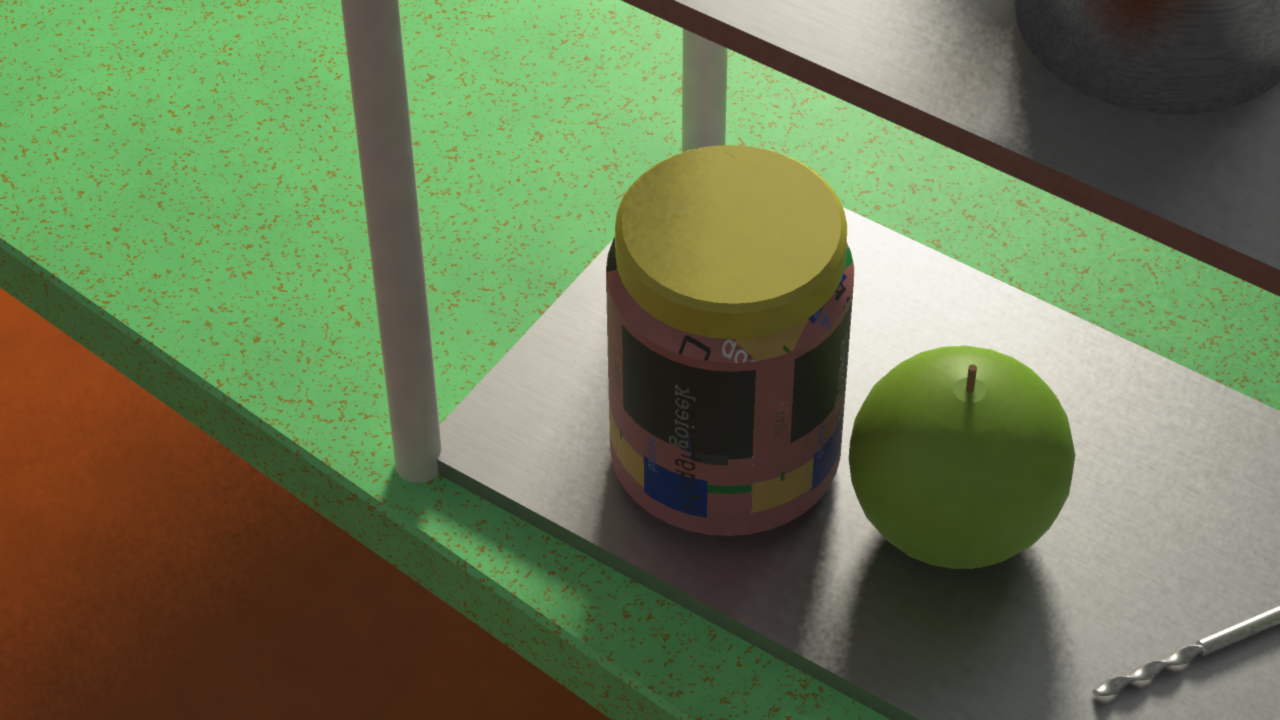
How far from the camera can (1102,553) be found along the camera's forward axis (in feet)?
2.824

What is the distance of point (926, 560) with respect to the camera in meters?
0.838

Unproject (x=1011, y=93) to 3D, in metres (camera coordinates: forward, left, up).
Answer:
(0.650, -0.087, 0.063)

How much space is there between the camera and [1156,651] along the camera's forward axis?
0.836 meters

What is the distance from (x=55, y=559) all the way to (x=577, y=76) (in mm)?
728

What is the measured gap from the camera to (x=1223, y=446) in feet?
2.915

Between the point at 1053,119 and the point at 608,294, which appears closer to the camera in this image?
the point at 1053,119

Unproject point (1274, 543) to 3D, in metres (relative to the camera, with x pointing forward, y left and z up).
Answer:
(0.863, -0.198, -0.057)

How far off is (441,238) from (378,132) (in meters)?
0.191

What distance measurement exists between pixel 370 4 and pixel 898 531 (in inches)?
9.01

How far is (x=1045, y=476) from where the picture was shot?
82.1cm

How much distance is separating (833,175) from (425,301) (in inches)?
8.05

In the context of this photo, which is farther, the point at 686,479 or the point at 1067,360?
the point at 1067,360

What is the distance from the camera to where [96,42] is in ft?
3.376

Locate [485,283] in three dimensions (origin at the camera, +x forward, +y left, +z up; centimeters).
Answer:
(94.8, 5.3, 2.6)

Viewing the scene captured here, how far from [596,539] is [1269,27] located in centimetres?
31.1

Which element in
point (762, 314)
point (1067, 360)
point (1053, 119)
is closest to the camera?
point (1053, 119)

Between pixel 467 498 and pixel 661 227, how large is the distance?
132 millimetres

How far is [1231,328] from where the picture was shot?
0.932 meters

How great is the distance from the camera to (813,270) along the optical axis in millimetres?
793

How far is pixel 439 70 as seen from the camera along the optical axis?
1018 millimetres

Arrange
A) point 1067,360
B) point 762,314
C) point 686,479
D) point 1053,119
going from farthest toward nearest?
point 1067,360 > point 686,479 > point 762,314 > point 1053,119
